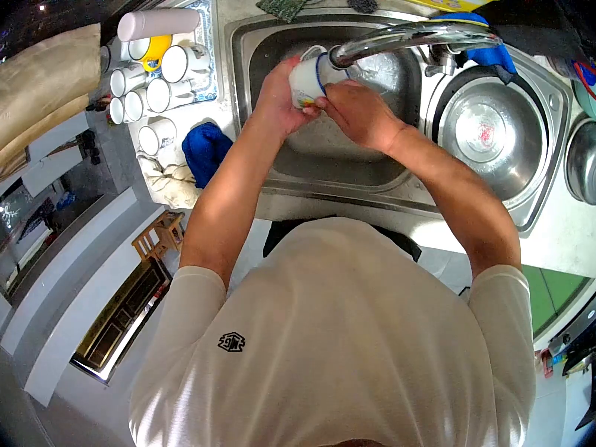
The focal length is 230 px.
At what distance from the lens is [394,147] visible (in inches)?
11.35

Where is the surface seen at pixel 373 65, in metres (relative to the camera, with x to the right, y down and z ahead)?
(0.180, -0.380, 0.434)

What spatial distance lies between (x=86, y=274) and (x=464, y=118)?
9.409ft

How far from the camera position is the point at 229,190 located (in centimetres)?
29.5

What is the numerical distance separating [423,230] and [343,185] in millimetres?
214

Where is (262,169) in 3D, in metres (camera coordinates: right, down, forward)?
(-0.051, -0.079, 0.324)

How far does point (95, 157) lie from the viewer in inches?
70.21

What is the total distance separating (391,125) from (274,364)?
12.51 inches

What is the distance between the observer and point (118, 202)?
1.823 metres

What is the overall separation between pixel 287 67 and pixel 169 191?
1.525 feet

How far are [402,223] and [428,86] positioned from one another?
0.984ft

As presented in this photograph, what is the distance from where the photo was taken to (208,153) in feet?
1.528

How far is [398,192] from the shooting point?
1.470ft

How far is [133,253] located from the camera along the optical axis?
161.8 cm

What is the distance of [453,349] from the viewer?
0.492ft

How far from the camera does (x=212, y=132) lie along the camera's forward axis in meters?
0.457

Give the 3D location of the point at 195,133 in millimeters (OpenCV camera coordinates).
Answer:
(-229, -205, 453)
